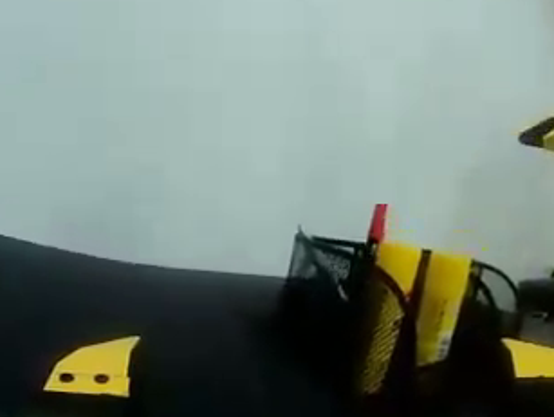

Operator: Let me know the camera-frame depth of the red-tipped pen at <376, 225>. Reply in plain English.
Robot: Around 269 mm.
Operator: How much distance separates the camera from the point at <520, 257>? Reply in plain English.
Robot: The point at <520, 257> sits about 1091 mm away.
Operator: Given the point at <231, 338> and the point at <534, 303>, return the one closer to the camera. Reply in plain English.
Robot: The point at <231, 338> sits closer.
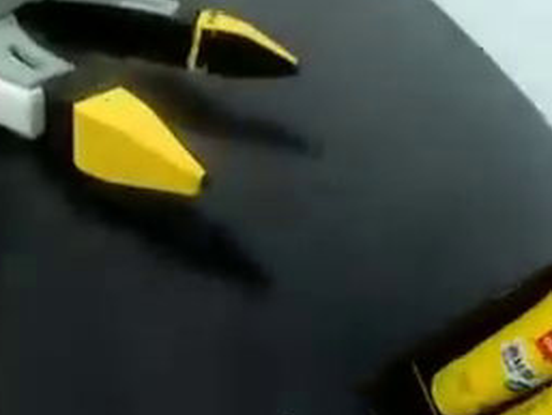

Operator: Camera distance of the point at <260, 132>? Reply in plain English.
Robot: It's roughly 278 mm from the lens.
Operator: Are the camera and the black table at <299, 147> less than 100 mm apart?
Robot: no
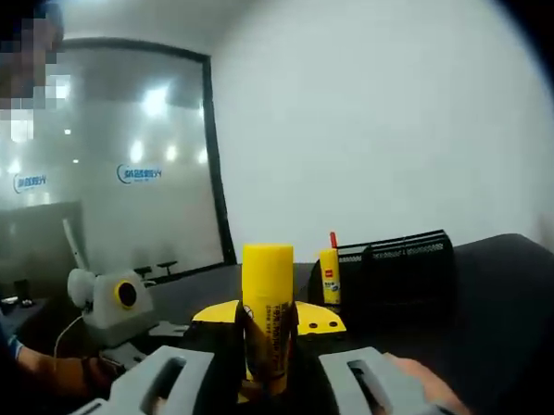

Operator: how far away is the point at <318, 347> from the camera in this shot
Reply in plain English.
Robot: About 61 mm from the camera.
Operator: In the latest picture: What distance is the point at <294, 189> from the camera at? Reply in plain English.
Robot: The depth is 734 mm.
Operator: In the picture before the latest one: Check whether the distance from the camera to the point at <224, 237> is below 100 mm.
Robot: no
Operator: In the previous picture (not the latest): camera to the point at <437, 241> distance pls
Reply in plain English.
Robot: I'd estimate 258 mm.
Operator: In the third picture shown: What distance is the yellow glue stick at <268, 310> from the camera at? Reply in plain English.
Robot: 96 mm or so.
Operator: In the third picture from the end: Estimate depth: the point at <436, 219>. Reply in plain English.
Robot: Around 798 mm.
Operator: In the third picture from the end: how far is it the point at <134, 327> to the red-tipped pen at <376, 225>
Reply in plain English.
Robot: I get 200 mm.
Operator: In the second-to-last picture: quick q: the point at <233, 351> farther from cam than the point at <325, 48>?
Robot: no
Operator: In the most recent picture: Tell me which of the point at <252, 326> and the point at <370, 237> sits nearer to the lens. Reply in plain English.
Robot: I'd say the point at <252, 326>.
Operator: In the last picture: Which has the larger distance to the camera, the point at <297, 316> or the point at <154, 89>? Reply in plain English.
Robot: The more distant is the point at <154, 89>.
